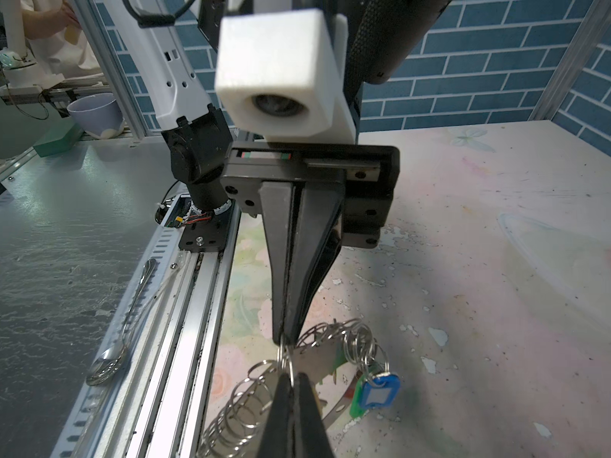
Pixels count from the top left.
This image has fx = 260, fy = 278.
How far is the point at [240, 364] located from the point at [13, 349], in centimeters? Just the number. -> 27.2
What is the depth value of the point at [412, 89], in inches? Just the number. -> 25.4
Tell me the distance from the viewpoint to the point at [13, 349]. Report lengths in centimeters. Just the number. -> 27.8
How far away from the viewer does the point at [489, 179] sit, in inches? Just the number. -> 19.5
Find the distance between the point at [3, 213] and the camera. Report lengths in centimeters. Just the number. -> 45.1
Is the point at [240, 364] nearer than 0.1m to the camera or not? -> No
